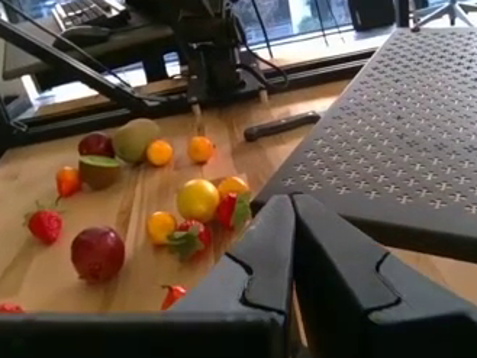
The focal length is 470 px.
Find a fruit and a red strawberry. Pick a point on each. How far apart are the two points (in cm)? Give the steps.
Fruit: pixel (96, 248), depth ≈ 40.7 cm
Red strawberry: pixel (190, 239), depth ≈ 42.1 cm
Offset across the image ≈ 8.0 cm
Depth offset = 42.1 - 40.7 = 1.4 cm
Distance = sqrt(offset across the image^2 + depth offset^2) = sqrt(8.0^2 + 1.4^2) = 8.1 cm
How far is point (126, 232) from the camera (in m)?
0.484
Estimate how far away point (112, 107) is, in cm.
78.3
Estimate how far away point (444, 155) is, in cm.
25.9
